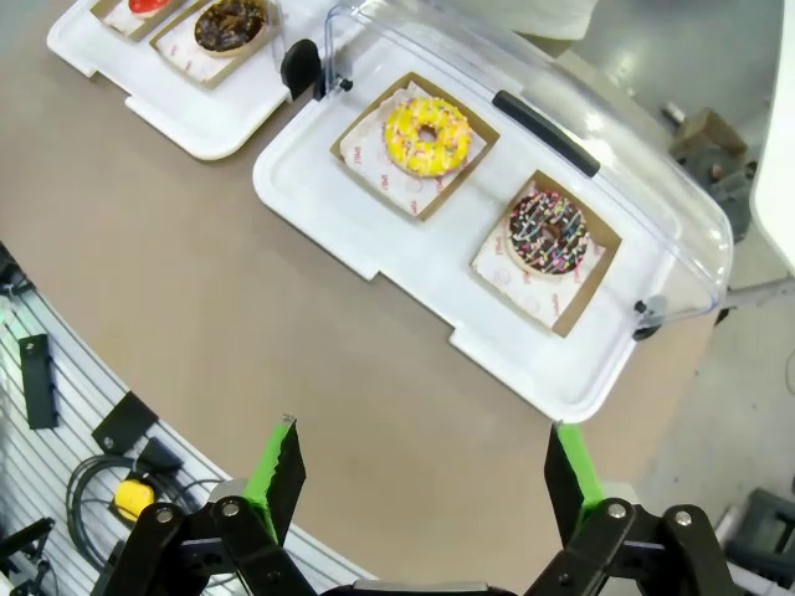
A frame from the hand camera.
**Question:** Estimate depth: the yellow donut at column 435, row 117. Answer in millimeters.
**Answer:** 451

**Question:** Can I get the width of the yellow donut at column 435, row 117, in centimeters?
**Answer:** 9.0

